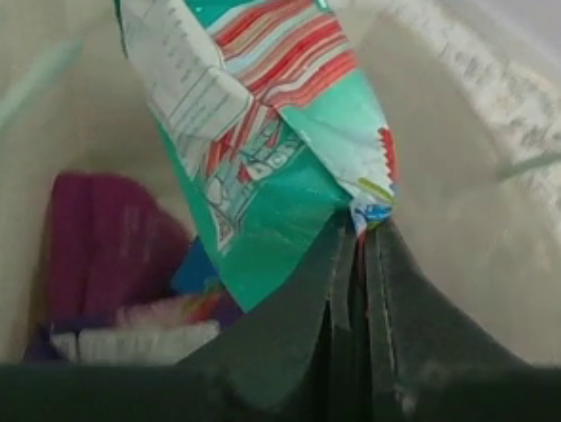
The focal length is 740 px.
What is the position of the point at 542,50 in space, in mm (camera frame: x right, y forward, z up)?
(232, 624, 141)

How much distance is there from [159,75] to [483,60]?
1.688ft

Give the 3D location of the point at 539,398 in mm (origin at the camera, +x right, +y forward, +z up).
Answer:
(12, 33, -8)

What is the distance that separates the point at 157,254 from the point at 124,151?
0.06 meters

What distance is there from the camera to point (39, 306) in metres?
0.35

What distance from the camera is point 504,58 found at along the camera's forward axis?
0.62 metres

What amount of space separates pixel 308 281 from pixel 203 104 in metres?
0.05

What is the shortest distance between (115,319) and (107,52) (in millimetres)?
106

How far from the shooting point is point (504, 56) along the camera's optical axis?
2.023 ft

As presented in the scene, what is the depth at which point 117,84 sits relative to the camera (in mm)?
329

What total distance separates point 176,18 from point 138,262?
231mm

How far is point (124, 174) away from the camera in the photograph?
39.8 cm

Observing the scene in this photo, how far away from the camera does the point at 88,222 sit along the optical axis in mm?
363

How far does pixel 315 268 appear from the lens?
0.11 metres

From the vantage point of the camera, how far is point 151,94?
0.480ft

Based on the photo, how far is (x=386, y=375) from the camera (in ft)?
0.24

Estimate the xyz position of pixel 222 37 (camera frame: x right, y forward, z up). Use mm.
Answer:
(-11, 138, 32)

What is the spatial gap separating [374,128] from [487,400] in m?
0.11
